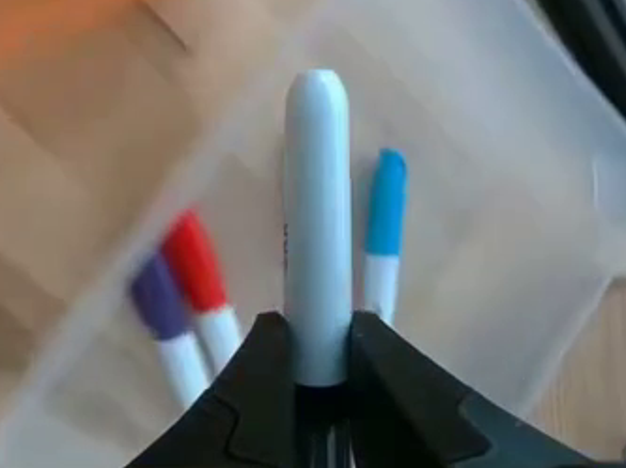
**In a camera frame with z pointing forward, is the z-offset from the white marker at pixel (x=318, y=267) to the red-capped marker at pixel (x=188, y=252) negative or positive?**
positive

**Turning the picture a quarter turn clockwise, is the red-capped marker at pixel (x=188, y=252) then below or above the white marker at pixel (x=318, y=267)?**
above

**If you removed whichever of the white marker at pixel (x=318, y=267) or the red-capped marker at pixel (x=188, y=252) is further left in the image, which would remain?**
the white marker

